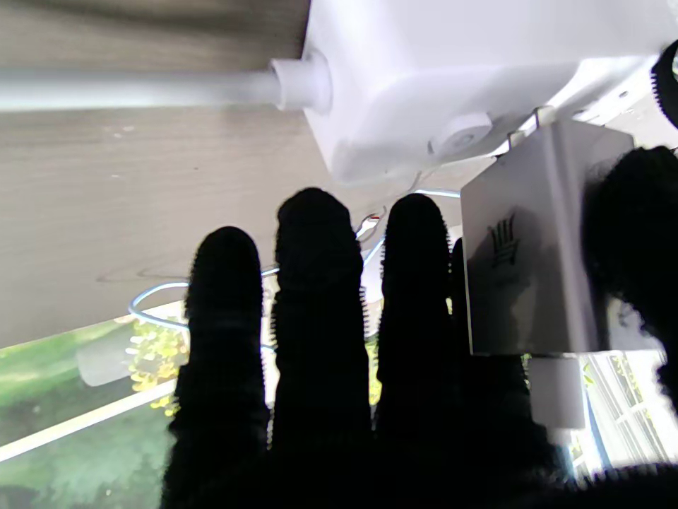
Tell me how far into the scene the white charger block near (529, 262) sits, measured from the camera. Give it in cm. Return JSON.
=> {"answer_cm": 8.3}
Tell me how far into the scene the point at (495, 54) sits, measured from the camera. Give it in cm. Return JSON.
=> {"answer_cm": 7.7}
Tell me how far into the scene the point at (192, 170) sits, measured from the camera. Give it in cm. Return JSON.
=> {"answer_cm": 14.4}
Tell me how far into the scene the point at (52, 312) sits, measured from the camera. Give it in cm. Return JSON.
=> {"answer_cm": 27.6}
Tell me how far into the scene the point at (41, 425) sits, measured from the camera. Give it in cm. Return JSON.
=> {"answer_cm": 37.9}
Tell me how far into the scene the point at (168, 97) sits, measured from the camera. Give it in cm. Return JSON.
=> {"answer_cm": 6.7}
